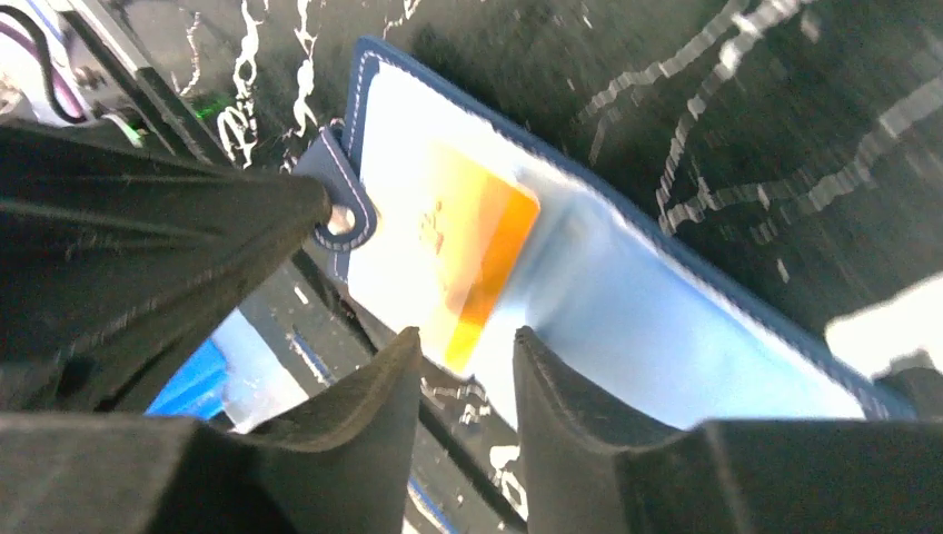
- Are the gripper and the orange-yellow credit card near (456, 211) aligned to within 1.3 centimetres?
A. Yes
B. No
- B
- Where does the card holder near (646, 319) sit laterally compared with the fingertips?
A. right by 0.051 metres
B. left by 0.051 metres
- A
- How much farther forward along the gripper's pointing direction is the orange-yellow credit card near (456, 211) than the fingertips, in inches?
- 0.7 inches
